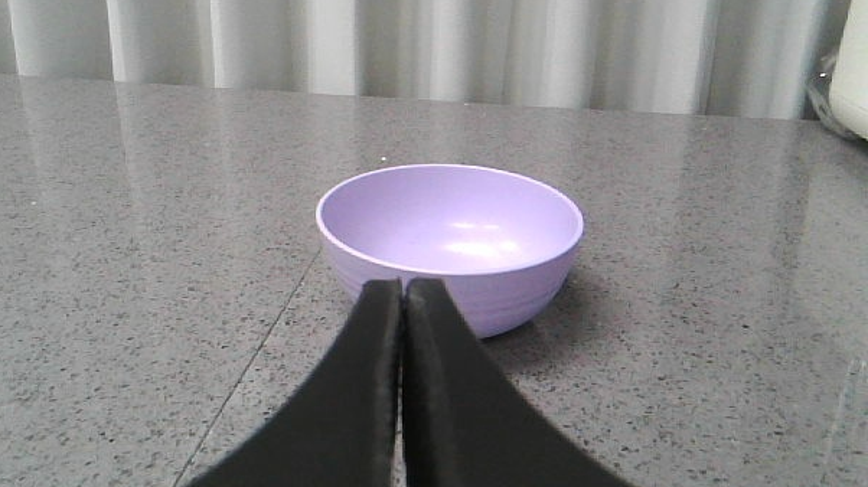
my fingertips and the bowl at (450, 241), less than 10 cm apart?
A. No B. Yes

A

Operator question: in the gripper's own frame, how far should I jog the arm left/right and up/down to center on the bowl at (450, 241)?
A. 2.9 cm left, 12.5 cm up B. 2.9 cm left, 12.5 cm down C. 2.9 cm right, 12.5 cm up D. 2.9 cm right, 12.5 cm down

D

